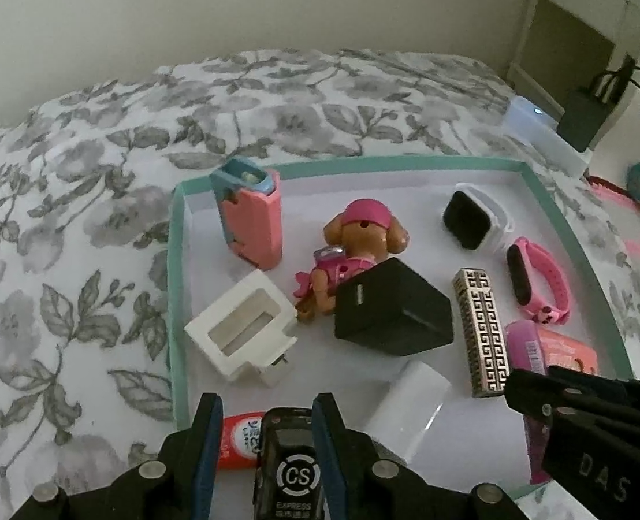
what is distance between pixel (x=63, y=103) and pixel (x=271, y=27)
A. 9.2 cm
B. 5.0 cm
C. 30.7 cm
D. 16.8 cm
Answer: C
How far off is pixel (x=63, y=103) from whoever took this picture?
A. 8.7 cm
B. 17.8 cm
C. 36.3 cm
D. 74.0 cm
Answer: C
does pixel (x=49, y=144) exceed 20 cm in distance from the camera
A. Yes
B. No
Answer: A
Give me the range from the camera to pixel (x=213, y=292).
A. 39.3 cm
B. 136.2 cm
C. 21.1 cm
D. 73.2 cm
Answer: C
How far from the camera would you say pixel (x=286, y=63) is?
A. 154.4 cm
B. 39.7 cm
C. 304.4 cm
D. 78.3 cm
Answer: B
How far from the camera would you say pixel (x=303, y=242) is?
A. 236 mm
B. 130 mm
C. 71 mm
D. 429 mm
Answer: A
